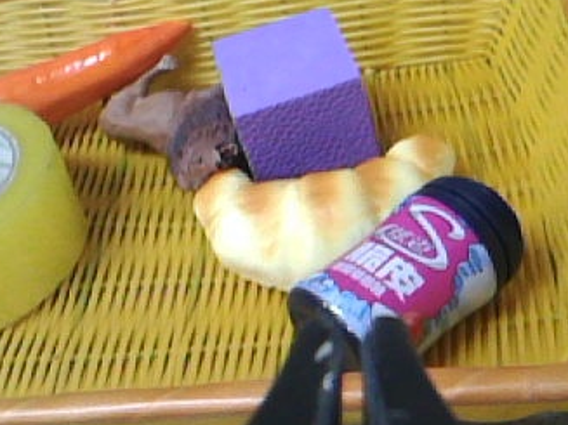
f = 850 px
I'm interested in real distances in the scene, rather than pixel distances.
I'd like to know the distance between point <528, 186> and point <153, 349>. Roughly 6.9 in
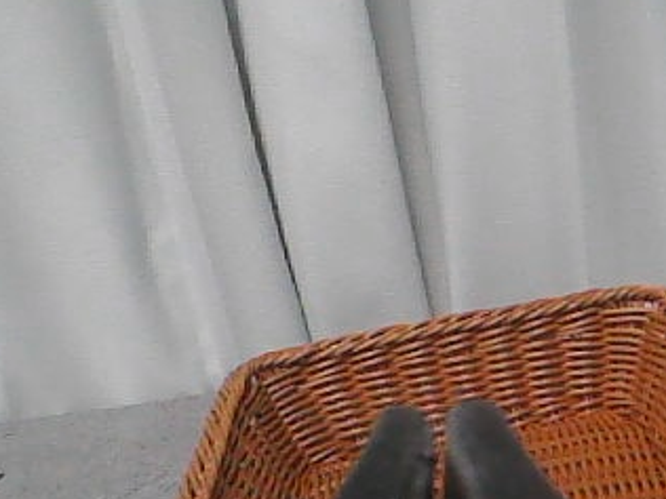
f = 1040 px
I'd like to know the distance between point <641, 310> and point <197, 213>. Roughly 11.2 in
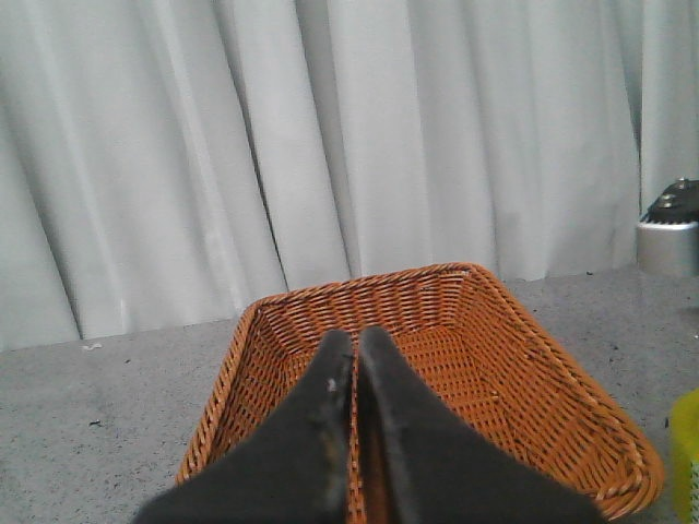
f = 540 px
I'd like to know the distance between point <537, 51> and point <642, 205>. Roughly 8.7 in
